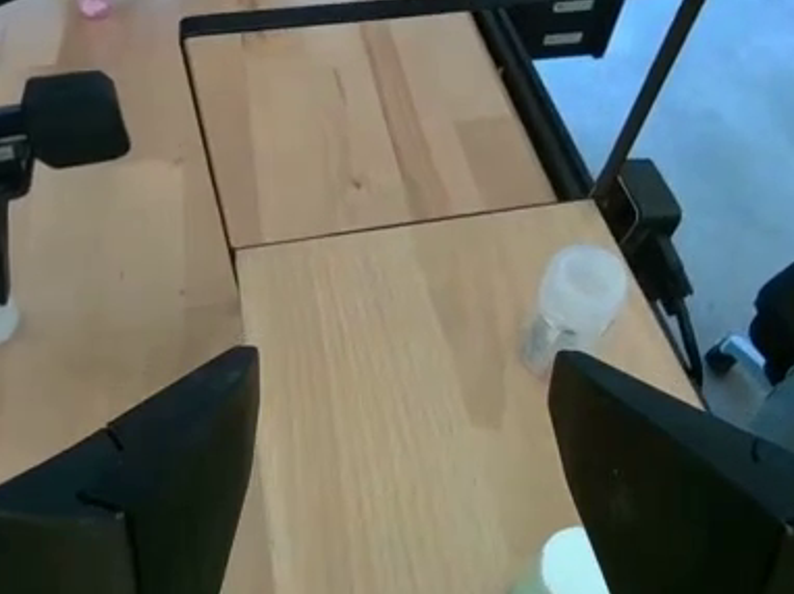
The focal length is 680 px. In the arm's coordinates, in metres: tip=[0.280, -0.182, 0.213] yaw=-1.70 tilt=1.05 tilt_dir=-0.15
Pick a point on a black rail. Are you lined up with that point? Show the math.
Black rail: at (533, 92)
Where the gripper would land if it went straight down: below the image
Gap right in the image ≈ 0.132 m
Gap up in the image ≈ 0.362 m
Image right, in the arm's axes = (cos(yaw), sin(yaw)) = (cos(-1.70), sin(-1.70)) = (-0.129, -0.992)
Image up, in the arm's axes = (-sin(yaw), cos(yaw)) = (0.992, -0.129)
Move = gap right × image right + gap up × image up = 0.132 × (-0.129, -0.992) + 0.362 × (0.992, -0.129) = (0.342, -0.178) m
Goal = tip + move = (0.280, -0.182) + (0.342, -0.178) = (0.622, -0.360) m
Length of the move = √(0.342² + (-0.178)²) = 0.386 m
Lined up (within 0.02 m)? 0.386 ≥ 0.02, so no
